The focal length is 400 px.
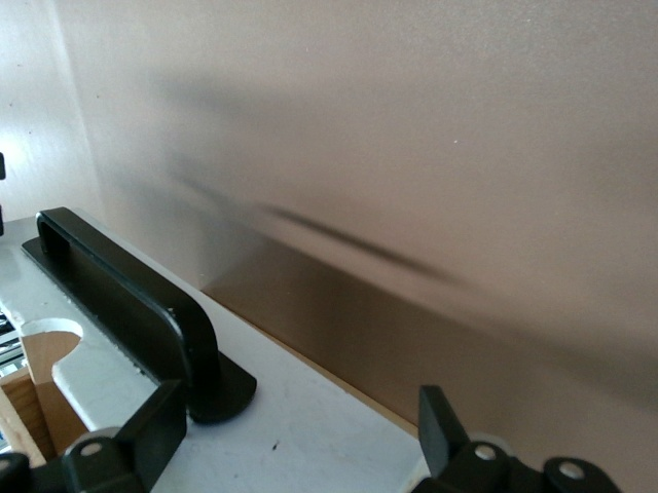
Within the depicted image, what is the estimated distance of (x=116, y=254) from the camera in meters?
0.192

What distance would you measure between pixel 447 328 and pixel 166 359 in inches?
6.52

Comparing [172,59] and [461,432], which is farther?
[172,59]

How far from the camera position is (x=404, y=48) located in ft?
0.689

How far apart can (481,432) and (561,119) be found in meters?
0.196

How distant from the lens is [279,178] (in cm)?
31.1

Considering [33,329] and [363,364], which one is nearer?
[33,329]

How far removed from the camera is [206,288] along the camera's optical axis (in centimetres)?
45.7

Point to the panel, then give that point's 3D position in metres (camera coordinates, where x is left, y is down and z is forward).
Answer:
[309,452], at (0.008, 0.075, 0.145)

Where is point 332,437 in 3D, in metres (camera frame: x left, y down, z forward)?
(0.000, 0.072, 0.151)

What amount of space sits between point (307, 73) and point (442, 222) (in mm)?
130

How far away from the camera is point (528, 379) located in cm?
22.6

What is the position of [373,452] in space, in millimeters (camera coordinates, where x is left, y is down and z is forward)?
(-16, 76, 147)

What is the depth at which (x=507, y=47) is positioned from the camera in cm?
17.9

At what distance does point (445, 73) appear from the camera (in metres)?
0.200

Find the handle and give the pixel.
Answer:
(124, 289)

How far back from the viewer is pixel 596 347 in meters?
0.196

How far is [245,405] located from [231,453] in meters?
0.018
